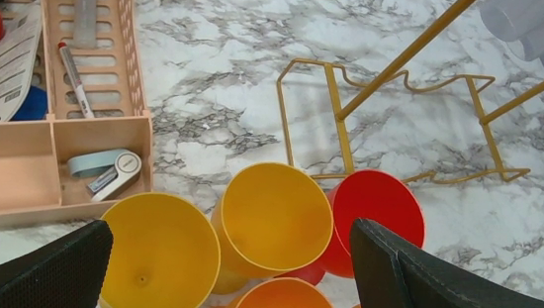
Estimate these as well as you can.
Please report the distance between the lens and the point at [89, 13].
48.6cm.
Depth to the point at [207, 235], please.
28.9cm.
How far away from the viewer does the point at [361, 256] sit?
13.7cm.
Looking at this photo, what's the depth of the point at [420, 254]?
10.8cm.
Where along the depth axis is the point at [54, 196], counting from the camera?
38.3cm.
The point at [282, 57] from the point at [89, 13], distance?
24.6cm.
